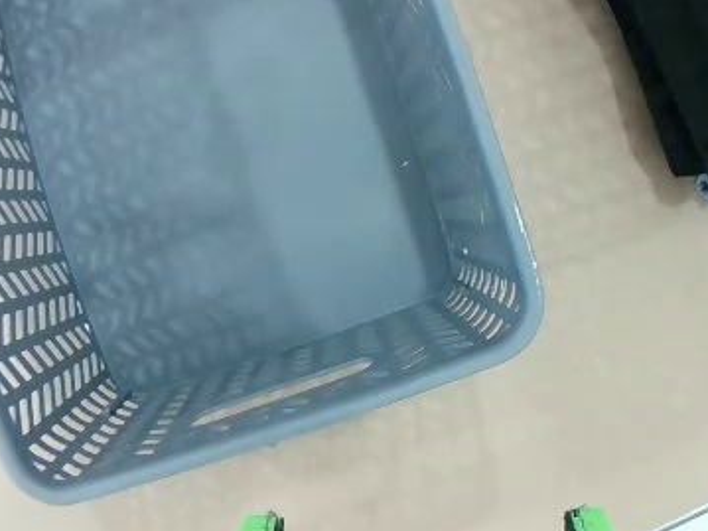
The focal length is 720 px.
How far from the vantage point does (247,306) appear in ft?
1.242

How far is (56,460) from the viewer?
0.283 meters

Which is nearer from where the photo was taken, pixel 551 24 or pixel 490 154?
pixel 490 154

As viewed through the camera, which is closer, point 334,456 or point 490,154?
point 490,154

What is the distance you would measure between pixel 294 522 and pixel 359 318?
4.93 inches

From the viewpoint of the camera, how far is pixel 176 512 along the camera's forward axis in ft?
1.280

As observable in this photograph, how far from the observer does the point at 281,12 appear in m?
0.367

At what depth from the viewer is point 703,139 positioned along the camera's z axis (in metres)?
0.327

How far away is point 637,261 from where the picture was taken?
38.5 centimetres

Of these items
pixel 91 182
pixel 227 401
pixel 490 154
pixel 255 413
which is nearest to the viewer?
pixel 490 154

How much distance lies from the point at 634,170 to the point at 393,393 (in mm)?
215

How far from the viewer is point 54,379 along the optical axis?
31.7 cm

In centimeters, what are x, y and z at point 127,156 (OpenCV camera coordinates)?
(-12.3, -6.0, 37.1)

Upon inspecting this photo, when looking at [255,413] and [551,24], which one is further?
[551,24]

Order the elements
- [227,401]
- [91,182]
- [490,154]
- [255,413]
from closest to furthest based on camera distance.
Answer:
[490,154] → [255,413] → [227,401] → [91,182]

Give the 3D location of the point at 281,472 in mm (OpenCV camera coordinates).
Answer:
(-42, 116, 390)

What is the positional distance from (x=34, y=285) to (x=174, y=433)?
10.8 centimetres

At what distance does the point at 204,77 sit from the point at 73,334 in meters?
0.151

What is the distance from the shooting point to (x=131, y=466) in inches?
10.40

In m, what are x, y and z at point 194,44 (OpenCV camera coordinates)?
(-0.087, -0.119, 0.368)

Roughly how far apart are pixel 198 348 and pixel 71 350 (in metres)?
0.069

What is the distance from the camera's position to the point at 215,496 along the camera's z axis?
1.279 feet

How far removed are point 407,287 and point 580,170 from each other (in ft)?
0.383
